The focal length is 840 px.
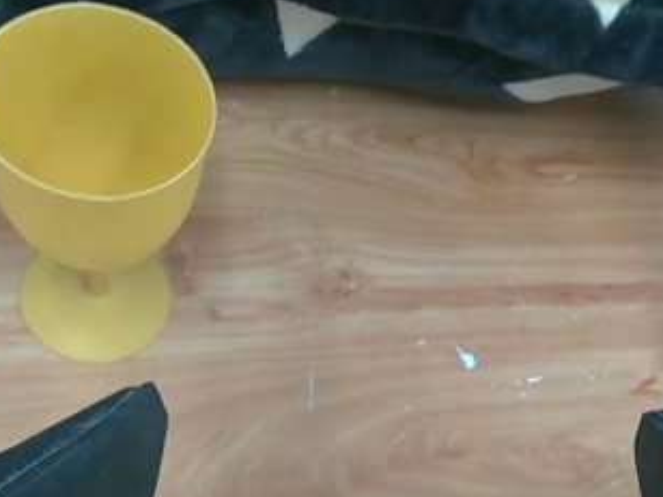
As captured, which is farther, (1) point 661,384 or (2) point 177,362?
(1) point 661,384

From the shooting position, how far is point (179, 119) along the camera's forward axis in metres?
0.350

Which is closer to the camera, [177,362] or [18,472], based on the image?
[18,472]

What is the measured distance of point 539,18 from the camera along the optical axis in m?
0.431

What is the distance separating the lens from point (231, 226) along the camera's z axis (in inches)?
19.09

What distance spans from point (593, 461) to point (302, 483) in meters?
0.169

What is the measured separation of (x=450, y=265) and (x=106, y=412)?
0.389m

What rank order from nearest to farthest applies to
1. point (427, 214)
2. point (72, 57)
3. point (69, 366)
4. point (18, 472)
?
point (18, 472), point (72, 57), point (69, 366), point (427, 214)

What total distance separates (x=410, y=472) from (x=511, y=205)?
0.628 ft

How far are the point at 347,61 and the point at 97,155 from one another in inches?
6.52

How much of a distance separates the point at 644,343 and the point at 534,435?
104 mm

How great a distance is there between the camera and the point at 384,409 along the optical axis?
0.452 m

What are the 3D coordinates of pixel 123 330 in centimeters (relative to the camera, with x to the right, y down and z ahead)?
(-10.6, 4.3, 44.0)

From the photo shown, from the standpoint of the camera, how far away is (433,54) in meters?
0.471

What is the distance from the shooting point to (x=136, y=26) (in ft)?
1.083

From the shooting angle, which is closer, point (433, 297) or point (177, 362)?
point (177, 362)

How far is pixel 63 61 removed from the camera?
340 mm

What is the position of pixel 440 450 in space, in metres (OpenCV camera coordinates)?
(0.059, 0.110, 0.448)

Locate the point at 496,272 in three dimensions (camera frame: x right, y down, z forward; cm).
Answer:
(10.1, 1.5, 51.0)

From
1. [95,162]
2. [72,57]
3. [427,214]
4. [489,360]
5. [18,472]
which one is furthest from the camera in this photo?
[427,214]

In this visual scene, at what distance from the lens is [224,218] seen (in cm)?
48.7

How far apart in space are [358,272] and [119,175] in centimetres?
15.4

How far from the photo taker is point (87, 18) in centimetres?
32.8
